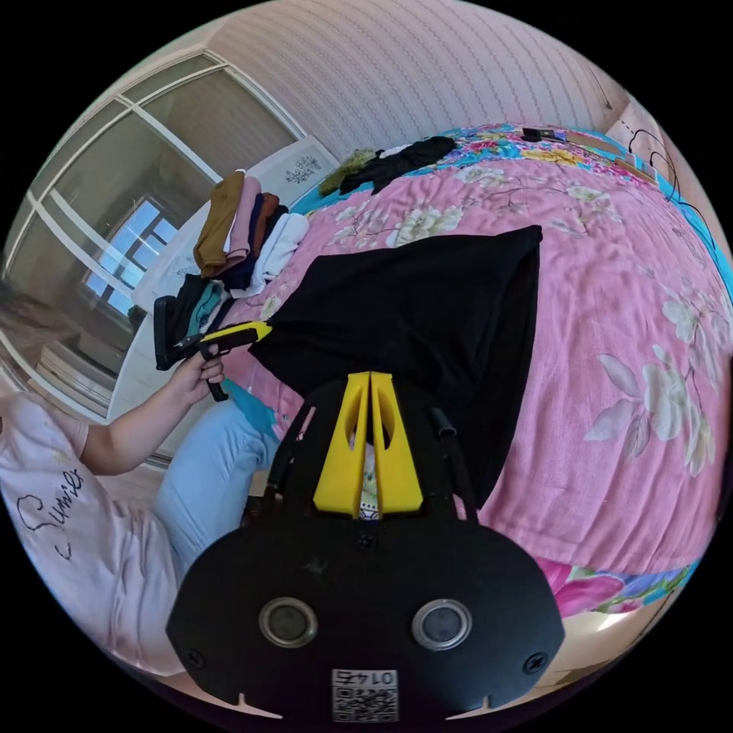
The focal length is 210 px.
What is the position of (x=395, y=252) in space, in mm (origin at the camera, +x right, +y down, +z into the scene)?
(44, -177, 282)

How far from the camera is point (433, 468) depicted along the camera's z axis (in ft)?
0.22

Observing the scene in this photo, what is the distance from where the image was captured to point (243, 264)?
51.2cm

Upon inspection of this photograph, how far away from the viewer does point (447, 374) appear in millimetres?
171

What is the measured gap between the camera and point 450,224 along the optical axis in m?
0.29

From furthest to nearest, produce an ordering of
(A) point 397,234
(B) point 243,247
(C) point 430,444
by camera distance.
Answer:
(B) point 243,247 → (A) point 397,234 → (C) point 430,444

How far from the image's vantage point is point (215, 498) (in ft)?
0.92

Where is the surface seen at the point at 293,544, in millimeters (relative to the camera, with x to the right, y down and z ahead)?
(-18, 43, 42)

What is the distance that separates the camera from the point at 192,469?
0.970 ft

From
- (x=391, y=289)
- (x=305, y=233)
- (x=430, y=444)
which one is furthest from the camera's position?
(x=305, y=233)

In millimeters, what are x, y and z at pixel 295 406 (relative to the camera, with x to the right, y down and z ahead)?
(-98, 46, 285)

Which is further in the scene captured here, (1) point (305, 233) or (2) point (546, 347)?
(1) point (305, 233)

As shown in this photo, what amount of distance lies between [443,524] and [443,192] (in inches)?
21.07

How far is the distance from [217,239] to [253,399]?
44.8cm

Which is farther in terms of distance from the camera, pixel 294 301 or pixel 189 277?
pixel 189 277

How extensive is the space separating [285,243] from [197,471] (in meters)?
0.66

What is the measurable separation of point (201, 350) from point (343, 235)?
430 millimetres

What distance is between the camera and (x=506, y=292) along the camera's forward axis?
175mm

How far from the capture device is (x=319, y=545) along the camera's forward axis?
4.2cm

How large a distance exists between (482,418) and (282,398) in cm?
27.1

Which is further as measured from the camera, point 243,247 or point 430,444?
point 243,247

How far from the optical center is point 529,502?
108 millimetres

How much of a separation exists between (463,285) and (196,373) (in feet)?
1.21
